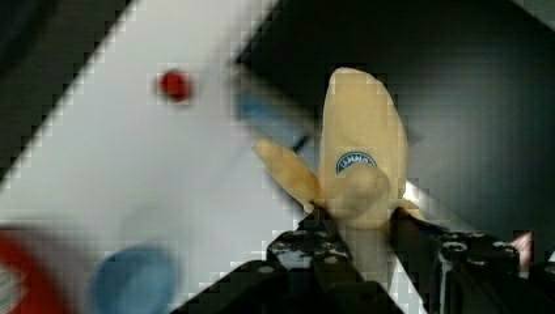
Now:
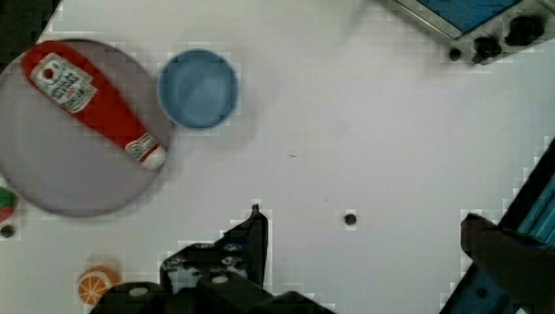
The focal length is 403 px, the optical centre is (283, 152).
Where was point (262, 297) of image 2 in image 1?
on the gripper
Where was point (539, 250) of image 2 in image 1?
on the gripper
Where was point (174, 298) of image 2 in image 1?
on the gripper
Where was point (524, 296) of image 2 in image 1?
on the gripper
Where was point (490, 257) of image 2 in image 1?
on the gripper
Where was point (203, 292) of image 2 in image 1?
on the gripper
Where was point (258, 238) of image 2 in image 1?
on the gripper
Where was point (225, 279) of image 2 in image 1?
on the gripper
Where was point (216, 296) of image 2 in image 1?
on the gripper
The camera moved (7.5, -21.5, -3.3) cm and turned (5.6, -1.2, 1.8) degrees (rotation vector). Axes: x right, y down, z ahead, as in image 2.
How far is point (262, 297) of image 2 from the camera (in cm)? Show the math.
In image 1: it moves with the camera, so can't triangulate
Estimated depth ≈ 9.0 cm
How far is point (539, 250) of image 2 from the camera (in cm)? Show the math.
In image 1: it moves with the camera, so can't triangulate
Estimated depth ≈ 12.4 cm
